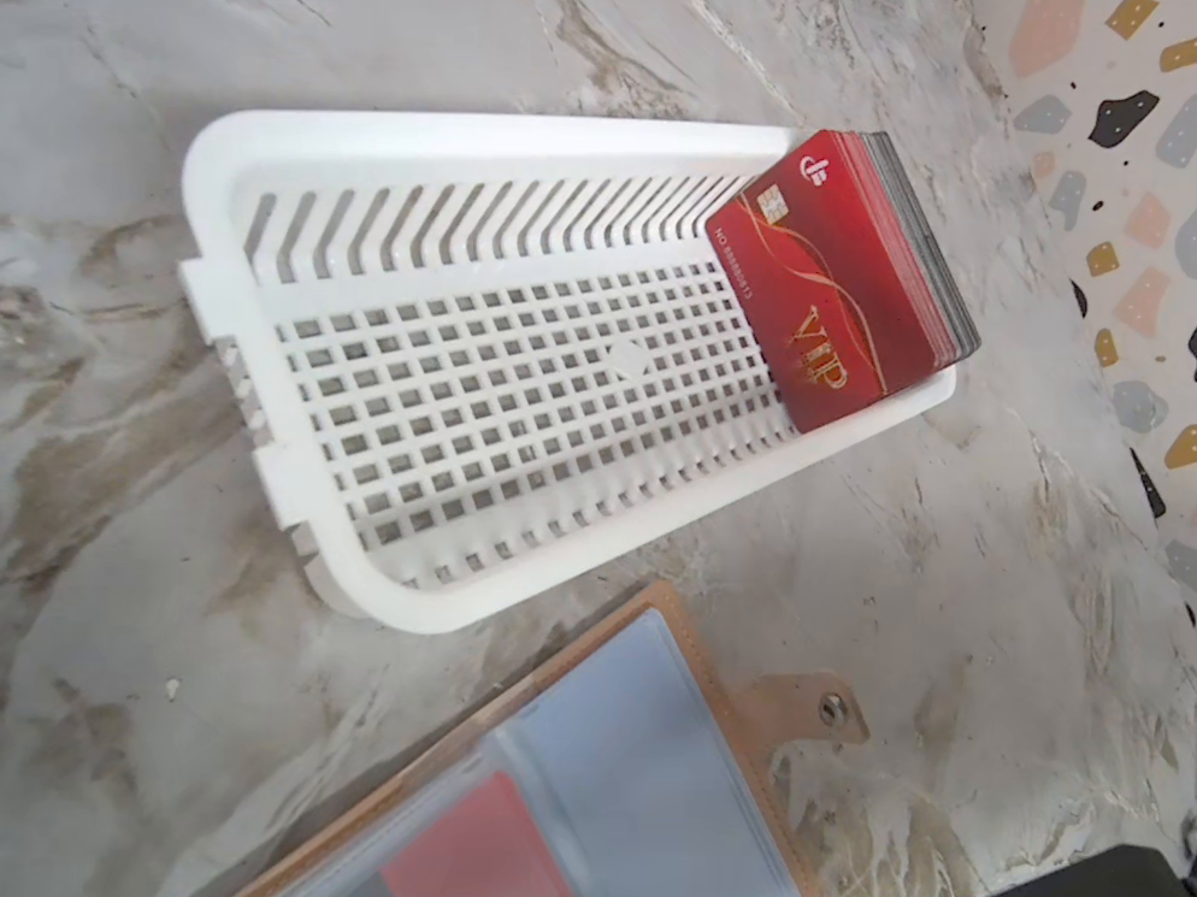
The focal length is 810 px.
Query: Quick check: the red VIP credit card located at <820, 236> wider than 50 mm?
Result: Yep
Query: Tell which is farther away: the white slotted basket or the red VIP credit card located at <820, 236>.
Result: The red VIP credit card
Query: Please give distance of the white slotted basket located at <467, 311> from the red VIP credit card located at <820, 236>.
Result: 136 mm
